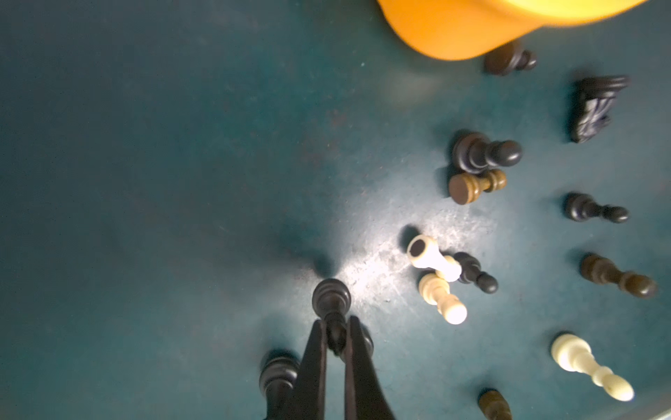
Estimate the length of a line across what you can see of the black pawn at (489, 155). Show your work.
Actual size ≈ 3.0 cm
Edge pixels: (453, 148), (517, 162)
Size in the image = √((517 - 453)² + (162 - 148)²) = 66 px
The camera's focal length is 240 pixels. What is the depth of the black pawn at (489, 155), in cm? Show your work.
Depth = focal length × actual size / size in the image = 240 × 3.0 / 66 = 10.9 cm
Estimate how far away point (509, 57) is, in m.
0.112
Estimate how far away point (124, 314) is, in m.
0.130
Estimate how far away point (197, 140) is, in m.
0.120
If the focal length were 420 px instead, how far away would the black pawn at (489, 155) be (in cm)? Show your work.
Depth = focal length × actual size / size in the image = 420 × 3.0 / 66 = 19.1 cm
